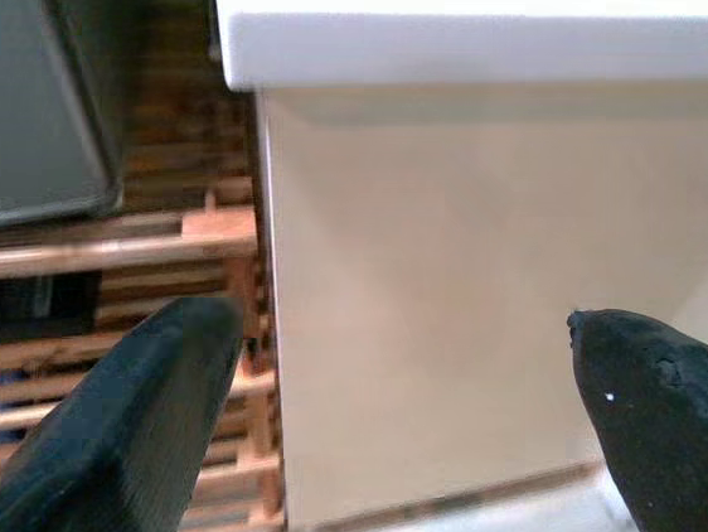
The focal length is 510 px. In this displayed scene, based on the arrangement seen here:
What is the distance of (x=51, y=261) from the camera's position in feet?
1.158

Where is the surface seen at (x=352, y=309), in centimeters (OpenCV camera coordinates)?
(-0.2, 3.5, 41.0)

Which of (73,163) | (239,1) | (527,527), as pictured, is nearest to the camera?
(239,1)

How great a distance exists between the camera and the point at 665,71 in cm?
29.1

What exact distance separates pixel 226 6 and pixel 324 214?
0.457ft

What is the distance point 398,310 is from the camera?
42.3cm

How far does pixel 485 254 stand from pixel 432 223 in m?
0.064

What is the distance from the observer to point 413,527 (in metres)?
0.834

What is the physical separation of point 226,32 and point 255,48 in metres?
0.014

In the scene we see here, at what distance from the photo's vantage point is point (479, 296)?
434 mm

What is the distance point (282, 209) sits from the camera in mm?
320

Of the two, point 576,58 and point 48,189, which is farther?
point 48,189

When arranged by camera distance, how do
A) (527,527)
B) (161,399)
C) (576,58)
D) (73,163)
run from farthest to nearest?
(527,527)
(73,163)
(576,58)
(161,399)

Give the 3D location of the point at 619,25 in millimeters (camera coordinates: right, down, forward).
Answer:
(139, -125, 263)

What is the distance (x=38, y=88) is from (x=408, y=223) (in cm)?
24.3

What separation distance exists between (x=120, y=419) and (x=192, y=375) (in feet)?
0.057

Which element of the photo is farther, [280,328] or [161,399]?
[280,328]

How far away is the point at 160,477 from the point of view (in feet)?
0.227

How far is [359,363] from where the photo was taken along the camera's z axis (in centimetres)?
47.2

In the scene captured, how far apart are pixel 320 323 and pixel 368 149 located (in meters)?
0.168

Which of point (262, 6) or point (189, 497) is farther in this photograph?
point (262, 6)

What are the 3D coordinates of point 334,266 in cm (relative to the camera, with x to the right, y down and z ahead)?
(-1.4, 0.1, 36.8)

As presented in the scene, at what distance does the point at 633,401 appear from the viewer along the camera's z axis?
0.255ft
